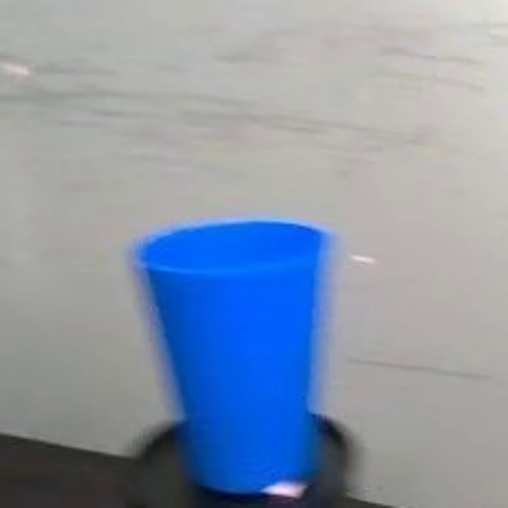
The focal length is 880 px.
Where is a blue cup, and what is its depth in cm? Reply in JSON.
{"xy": [236, 289], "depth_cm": 26.2}
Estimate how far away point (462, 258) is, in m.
0.675
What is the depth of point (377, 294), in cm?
71.6
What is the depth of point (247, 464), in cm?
29.6
